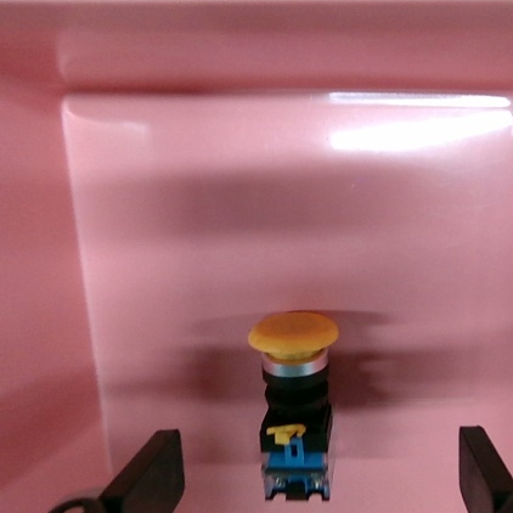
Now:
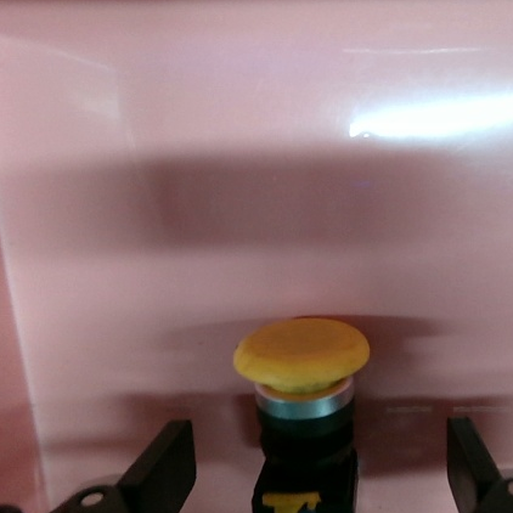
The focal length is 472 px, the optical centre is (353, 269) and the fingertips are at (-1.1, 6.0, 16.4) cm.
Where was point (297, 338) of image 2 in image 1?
[290, 324]
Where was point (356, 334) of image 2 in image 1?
[330, 322]
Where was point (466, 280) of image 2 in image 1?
[408, 276]
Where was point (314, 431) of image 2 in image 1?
[301, 385]
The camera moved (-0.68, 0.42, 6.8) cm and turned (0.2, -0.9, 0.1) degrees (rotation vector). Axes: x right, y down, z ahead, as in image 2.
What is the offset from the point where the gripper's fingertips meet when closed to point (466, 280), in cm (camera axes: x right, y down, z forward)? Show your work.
Match in image 1: (408, 276)
Lens distortion: small
Without the rotation = (408, 276) rotated by (-0.2, 0.9, -0.1) degrees = (416, 278)
Disparity in x = 416 - 466 = -50 px
Pixels from centre = 416 - 353 = 63 px
Depth = (focal length * move right - pixels from centre * move ahead) / disparity = (472 * (-0.68) - 63 * 6.8) / (-50) = (-320.96 - 428.4) / (-50) = -749.36 / (-50) = 15.0 cm
Right of the camera = (x - centre x) * depth / focal length = (466 - 353) * 15.0 / 472 = 3.6 cm
Down from the camera = (y - centre y) * depth / focal length = (280 - 269) * 15.0 / 472 = 0.3 cm
From the fingertips = (right, down, depth) - fingertips = (3.6, 0.3, 15.0) - (-1.1, 6.0, 16.4) = (4.7, -5.7, -1.4) cm
Between the fingers? no
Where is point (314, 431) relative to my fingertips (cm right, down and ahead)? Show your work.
Match in image 1: (301, 385)
Lens distortion: small
Without the rotation = (301, 385) rotated by (-0.2, 0.9, -0.1) degrees = (309, 387)
Disparity in y = 387 - 431 = -44 px
Pixels from centre = 387 - 269 = 118 px
Depth = (focal length * move down - pixels from centre * move ahead) / disparity = (472 * 0.42 - 118 * 6.8) / (-44) = (198.24 - 802.4) / (-44) = -604.16 / (-44) = 13.7 cm
Right of the camera = (x - centre x) * depth / focal length = (314 - 353) * 13.7 / 472 = -1.1 cm
Down from the camera = (y - centre y) * depth / focal length = (431 - 269) * 13.7 / 472 = 4.7 cm
From the fingertips = (right, down, depth) - fingertips = (-1.1, 4.7, 13.7) - (-1.1, 6.0, 16.4) = (0.0, -1.3, -2.7) cm
Between the fingers? maybe
